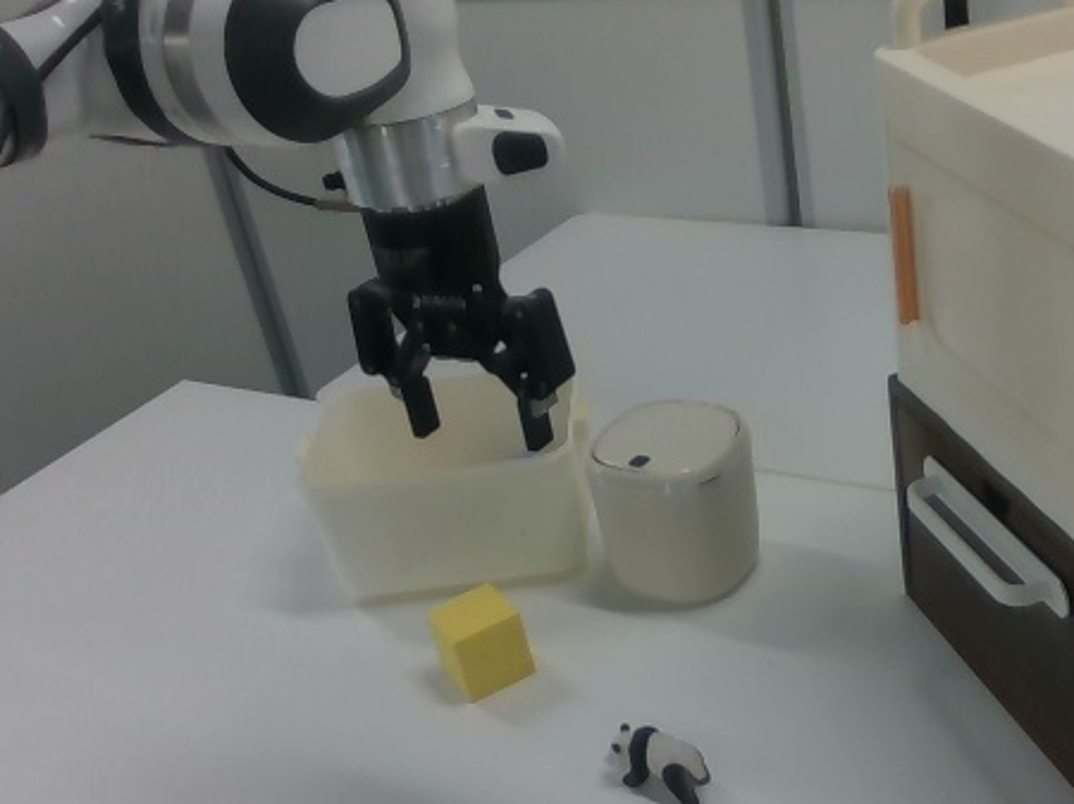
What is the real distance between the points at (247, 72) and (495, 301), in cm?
21.5
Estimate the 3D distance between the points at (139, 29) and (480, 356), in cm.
25.9
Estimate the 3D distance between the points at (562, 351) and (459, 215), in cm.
10.2
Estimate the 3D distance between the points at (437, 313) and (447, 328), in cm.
1.5
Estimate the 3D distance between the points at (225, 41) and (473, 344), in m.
0.239
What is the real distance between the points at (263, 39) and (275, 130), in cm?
4.5
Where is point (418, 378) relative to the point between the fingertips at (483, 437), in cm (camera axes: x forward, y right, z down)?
0.3, -4.3, -4.0
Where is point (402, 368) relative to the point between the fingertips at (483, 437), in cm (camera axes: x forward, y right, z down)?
-1.7, -4.9, -4.3
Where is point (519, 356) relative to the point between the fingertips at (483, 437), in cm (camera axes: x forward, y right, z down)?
-4.6, 3.1, -4.7
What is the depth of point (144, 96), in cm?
74.4
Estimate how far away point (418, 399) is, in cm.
95.5
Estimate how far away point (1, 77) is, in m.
0.706
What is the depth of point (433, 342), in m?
0.911
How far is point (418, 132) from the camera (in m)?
0.809
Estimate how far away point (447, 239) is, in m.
0.849
